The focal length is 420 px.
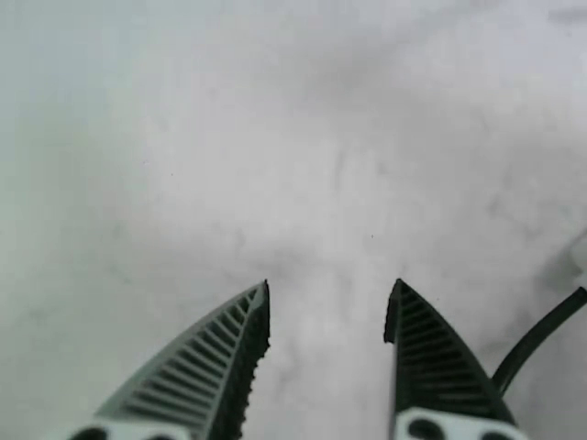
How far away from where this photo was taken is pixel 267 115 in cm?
17.2

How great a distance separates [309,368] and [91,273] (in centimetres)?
9.5

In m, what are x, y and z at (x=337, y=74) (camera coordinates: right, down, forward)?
(0.022, -0.058, 0.171)

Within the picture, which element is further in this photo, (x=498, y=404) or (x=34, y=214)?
(x=34, y=214)

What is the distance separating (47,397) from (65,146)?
103 mm

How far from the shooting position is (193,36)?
0.18 metres

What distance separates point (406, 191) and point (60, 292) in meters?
0.14

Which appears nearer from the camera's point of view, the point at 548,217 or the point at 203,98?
the point at 548,217

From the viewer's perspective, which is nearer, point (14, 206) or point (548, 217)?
point (548, 217)

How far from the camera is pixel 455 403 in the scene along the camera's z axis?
8.2cm

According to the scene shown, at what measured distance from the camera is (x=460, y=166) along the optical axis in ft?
0.53

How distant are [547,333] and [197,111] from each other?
158 mm

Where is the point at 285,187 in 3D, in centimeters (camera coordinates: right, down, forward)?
(0.1, -1.1, 16.7)

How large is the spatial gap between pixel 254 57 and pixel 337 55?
34 mm

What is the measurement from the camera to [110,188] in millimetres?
175

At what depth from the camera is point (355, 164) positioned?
16.5cm

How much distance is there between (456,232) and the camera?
0.16 metres

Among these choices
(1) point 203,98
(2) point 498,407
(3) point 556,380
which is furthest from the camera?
(1) point 203,98

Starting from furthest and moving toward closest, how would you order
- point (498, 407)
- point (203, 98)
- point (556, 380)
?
point (203, 98)
point (556, 380)
point (498, 407)

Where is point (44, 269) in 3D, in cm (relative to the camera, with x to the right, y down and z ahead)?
(-9.9, 2.2, 17.3)

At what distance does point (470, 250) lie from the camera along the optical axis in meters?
0.16

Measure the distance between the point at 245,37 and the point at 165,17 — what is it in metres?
0.04

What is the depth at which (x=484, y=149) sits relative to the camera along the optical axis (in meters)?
0.16
